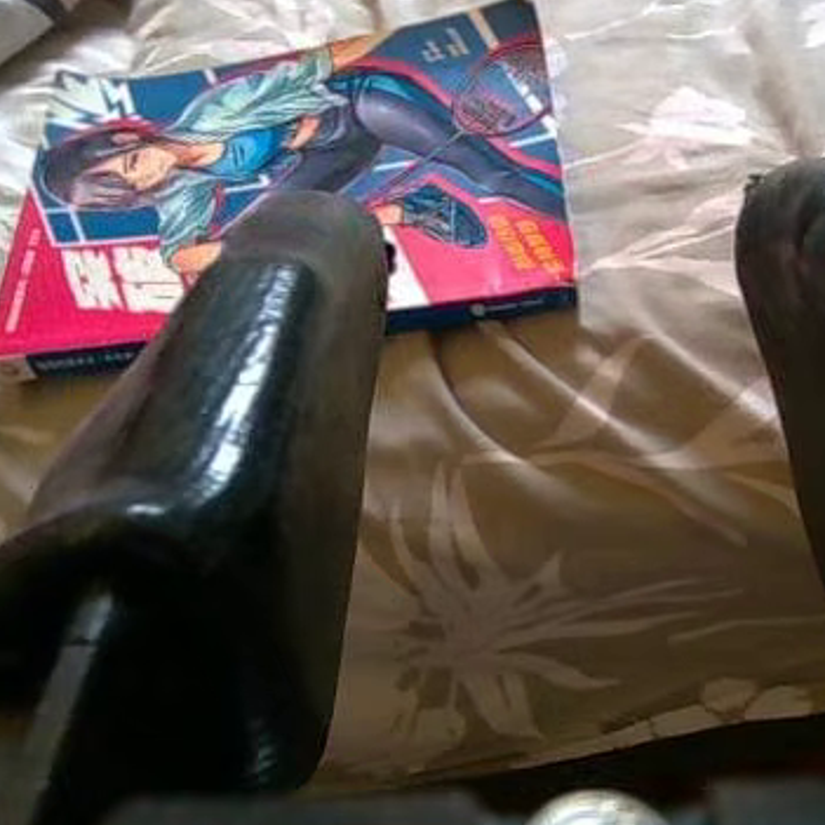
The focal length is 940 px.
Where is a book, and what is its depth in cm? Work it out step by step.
Location: (426, 118)
Opposite edges: (14, 234), (557, 149)
Size in pixels = √((557 - 14)² + (234 - 149)²) = 550 px
Actual size ≈ 21.0 cm
Depth = focal length × actual size / size in pixels = 940 × 21.0 / 550 = 35.9 cm
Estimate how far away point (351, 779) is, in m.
0.42
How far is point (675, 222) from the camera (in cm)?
34.9
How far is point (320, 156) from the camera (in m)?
0.37
